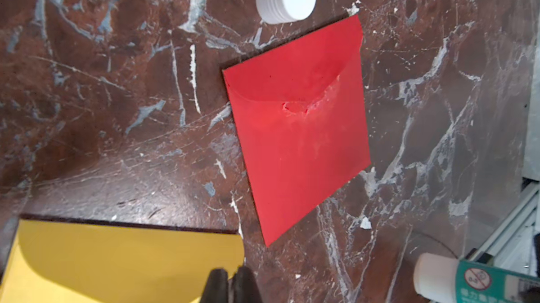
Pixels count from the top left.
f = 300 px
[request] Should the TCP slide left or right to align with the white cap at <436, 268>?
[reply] right
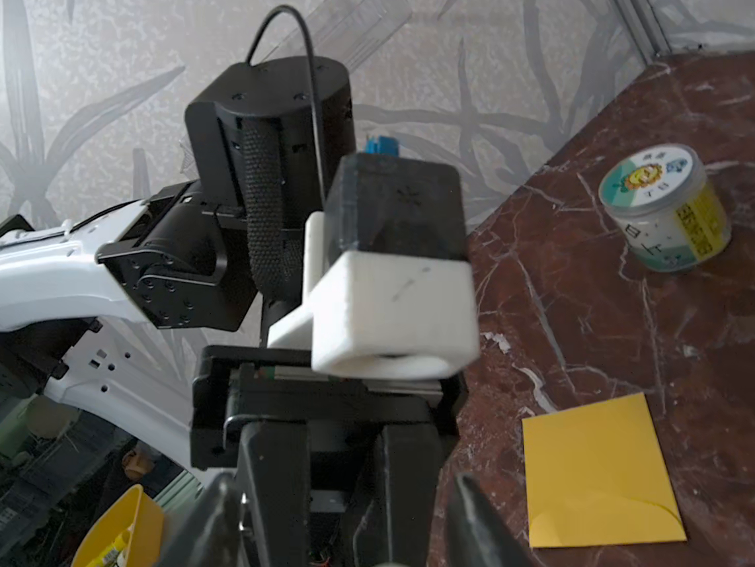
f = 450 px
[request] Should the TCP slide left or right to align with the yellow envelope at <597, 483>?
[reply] right
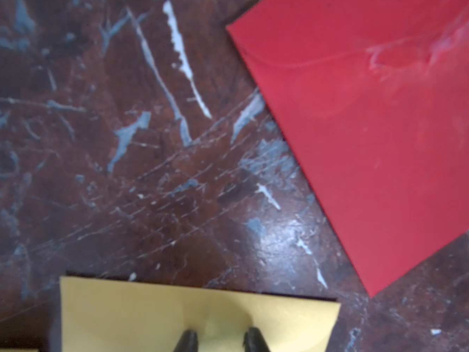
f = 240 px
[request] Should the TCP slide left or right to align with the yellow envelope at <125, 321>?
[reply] left
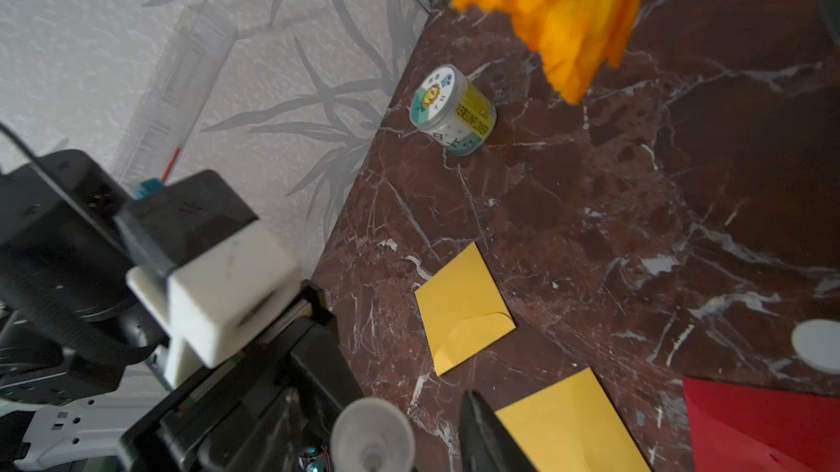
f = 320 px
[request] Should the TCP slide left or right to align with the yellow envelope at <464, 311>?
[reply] right
